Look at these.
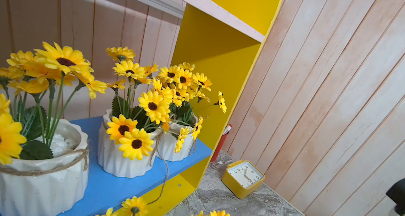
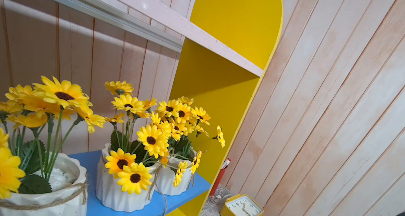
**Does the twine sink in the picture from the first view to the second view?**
yes

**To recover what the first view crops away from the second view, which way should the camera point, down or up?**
up

